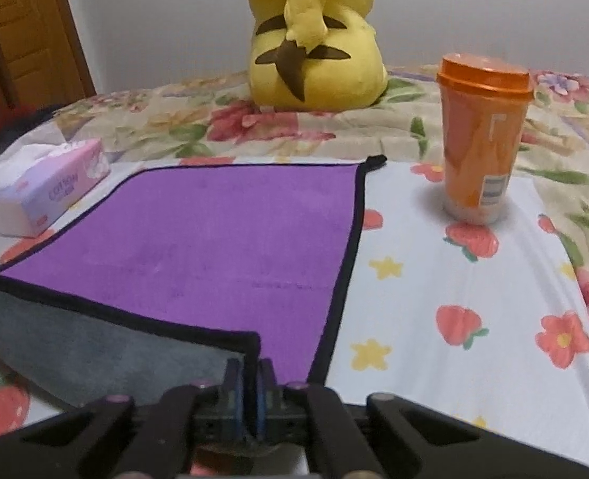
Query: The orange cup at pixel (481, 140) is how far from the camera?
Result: About 26.5 cm.
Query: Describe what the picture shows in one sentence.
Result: A purple cloth with black edging, its near end folded back to show a grey underside, lies on a patterned table covering with a tissue-like box, a cup and a yellow plush toy around it, and a dark gripper in the foreground.
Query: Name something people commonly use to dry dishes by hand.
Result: A tea towel
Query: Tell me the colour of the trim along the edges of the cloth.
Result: The trim is black.
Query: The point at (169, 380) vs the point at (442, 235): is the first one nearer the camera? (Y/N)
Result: Y.
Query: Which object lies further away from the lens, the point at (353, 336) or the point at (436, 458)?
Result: The point at (353, 336).
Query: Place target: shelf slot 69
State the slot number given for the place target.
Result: Slot 69
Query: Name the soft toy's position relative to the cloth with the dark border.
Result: Behind the cloth
